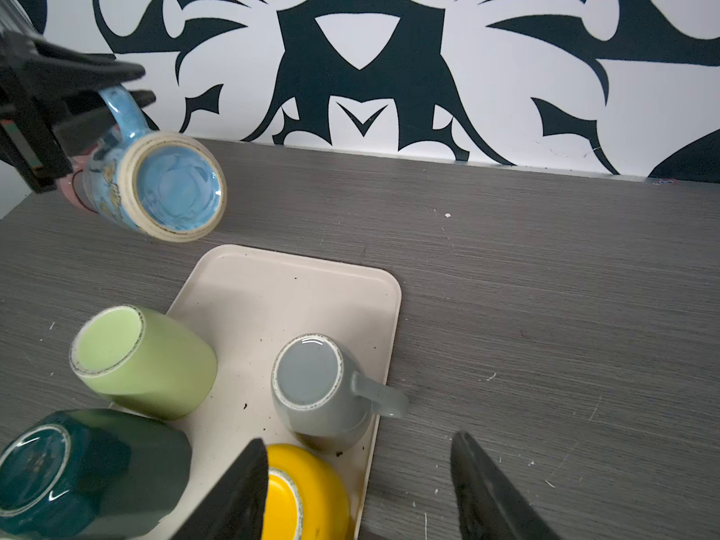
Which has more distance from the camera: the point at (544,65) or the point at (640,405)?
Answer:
the point at (544,65)
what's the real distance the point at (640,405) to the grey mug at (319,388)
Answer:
roughly 11.8 inches
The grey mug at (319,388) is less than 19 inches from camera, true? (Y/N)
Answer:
Y
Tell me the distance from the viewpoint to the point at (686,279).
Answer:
roughly 13.4 inches
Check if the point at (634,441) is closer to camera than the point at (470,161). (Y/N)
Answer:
Y
